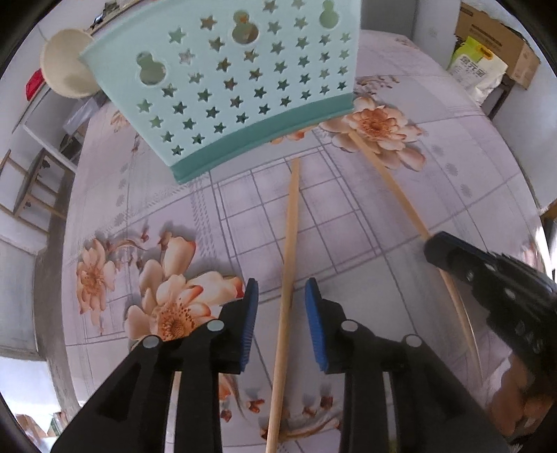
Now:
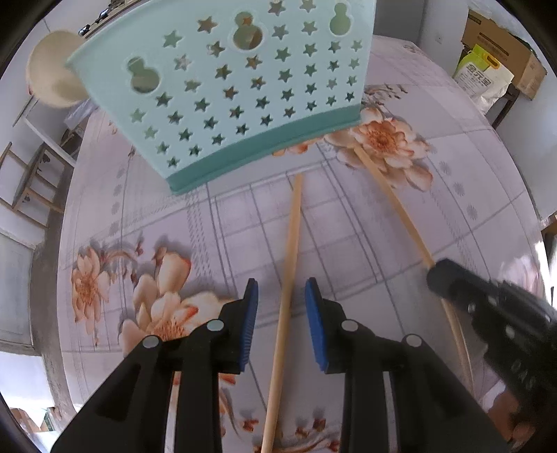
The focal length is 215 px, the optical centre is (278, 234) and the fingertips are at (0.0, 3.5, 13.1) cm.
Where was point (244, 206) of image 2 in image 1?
[246, 189]
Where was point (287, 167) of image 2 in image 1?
[285, 152]
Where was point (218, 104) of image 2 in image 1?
[219, 94]
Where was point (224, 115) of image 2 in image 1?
[225, 104]
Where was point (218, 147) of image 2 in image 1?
[219, 136]
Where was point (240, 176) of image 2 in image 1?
[240, 162]
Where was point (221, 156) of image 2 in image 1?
[223, 144]
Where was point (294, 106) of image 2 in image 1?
[290, 95]
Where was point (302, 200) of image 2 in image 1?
[300, 182]
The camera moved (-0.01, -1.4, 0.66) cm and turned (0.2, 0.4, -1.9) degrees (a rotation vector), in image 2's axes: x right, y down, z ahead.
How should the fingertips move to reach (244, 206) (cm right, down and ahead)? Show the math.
In image 1: (246, 189)
Lens distortion: small
With the camera's turn undone = (246, 189) rotated by (-0.2, -0.4, 1.9) degrees = (246, 189)
Parallax in y = 189 - 206 = -17 px
Pixels from centre = 189 - 234 = -45 px
Depth = (focal length × move down - pixels from centre × move ahead) / parallax = (215 × (-1.4) - (-45) × 0.66) / (-17) = (-301 - (-29.7)) / (-17) = -271.3 / (-17) = 16.0 cm
Right of the camera ≈ -2.6 cm
Down from the camera ≈ -2.2 cm
From the fingertips = (right, down, depth) - fingertips = (-2.6, -2.2, 16.0) - (0.0, 3.5, 13.1) = (-2.6, -5.7, 2.9) cm
Would the fingertips close on that exact spot? no
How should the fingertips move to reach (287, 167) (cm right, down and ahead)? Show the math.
In image 1: (285, 152)
Lens distortion: too large to triangulate
Depth by eye ≈ 16.1 cm
Right of the camera ≈ 0.7 cm
Down from the camera ≈ -5.2 cm
From the fingertips = (right, down, depth) - fingertips = (0.7, -5.2, 16.1) - (0.0, 3.5, 13.1) = (0.7, -8.7, 3.0) cm
Would the fingertips close on that exact spot? no
